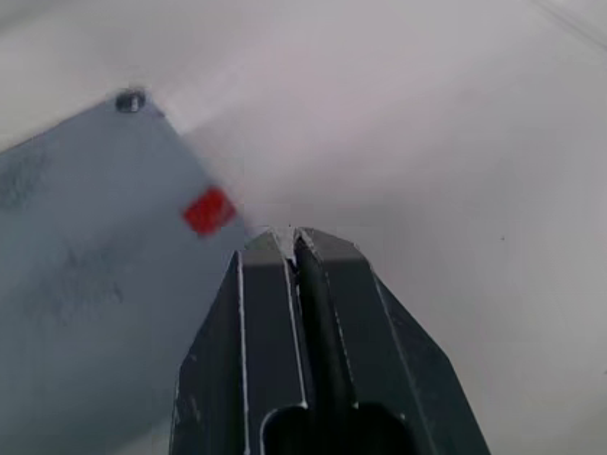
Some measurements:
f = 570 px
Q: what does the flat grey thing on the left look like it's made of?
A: it looks like it could be metal or a hard plastic, with a smooth grey surface.
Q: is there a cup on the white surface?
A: no, there's no cup
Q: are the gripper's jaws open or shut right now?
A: closed, or very nearly
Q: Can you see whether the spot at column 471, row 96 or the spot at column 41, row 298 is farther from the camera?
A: The spot at column 471, row 96.
